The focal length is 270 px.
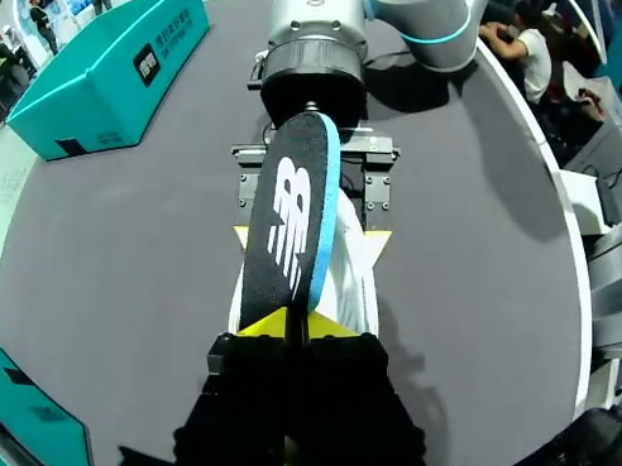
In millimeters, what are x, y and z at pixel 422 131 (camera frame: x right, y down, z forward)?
(141, -125, 298)

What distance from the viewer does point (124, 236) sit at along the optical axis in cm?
26.1

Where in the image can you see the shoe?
(354, 283)

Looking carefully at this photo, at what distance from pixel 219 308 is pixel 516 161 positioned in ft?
1.34

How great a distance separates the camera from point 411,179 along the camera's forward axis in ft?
0.90

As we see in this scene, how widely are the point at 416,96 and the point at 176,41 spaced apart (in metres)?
0.41

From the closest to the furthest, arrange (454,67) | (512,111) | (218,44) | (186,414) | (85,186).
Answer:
(186,414)
(454,67)
(85,186)
(512,111)
(218,44)

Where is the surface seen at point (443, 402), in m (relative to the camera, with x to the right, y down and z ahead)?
(0.121, 0.159, 0.189)

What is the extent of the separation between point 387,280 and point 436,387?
0.12 m

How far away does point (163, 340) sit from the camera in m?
0.22

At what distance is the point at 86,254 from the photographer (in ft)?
0.83

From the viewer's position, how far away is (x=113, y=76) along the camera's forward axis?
22.3cm

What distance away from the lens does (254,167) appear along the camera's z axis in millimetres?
208

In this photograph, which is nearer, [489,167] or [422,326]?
[422,326]

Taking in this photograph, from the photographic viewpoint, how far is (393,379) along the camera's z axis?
7.98 inches

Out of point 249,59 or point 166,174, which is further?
point 249,59

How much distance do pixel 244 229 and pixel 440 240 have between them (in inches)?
7.35

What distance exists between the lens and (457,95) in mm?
327
